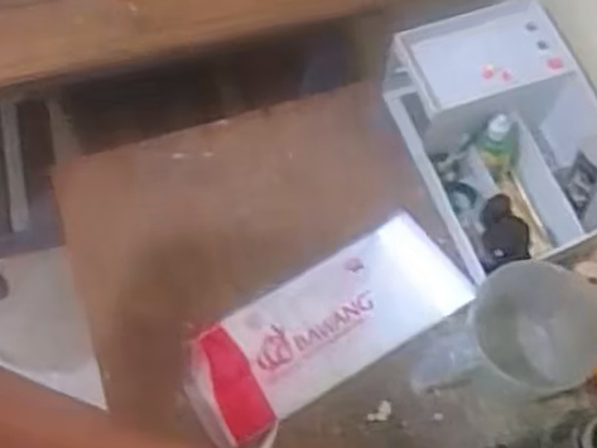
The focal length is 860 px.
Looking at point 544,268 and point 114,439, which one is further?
point 544,268

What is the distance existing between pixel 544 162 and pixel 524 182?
1.07 inches

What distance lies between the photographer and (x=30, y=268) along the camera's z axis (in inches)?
57.51

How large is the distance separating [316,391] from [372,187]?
0.205 m

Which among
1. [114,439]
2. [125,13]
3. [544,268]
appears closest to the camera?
[114,439]

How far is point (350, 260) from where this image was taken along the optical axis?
2.604 feet

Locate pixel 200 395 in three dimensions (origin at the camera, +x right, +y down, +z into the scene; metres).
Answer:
(-0.085, 0.146, 0.744)

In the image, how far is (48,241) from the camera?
3.822ft

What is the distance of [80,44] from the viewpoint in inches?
30.93

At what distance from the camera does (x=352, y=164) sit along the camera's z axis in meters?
0.837

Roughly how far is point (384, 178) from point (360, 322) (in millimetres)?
152

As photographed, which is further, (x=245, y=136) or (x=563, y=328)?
(x=245, y=136)

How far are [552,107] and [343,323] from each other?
11.33 inches

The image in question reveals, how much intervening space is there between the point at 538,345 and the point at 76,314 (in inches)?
36.33

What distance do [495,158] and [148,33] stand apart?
34.7cm

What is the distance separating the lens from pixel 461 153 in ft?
2.699

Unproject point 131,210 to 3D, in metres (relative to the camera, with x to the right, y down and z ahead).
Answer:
(-0.160, -0.013, 0.818)

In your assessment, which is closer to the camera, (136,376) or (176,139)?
(136,376)

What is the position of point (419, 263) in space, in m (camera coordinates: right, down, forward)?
(0.109, 0.035, 0.789)

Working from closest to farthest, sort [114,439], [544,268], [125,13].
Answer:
[114,439]
[544,268]
[125,13]

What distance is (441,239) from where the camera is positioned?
32.07 inches

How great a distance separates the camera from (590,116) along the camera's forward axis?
2.717ft

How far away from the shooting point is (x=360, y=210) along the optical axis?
83.4 cm
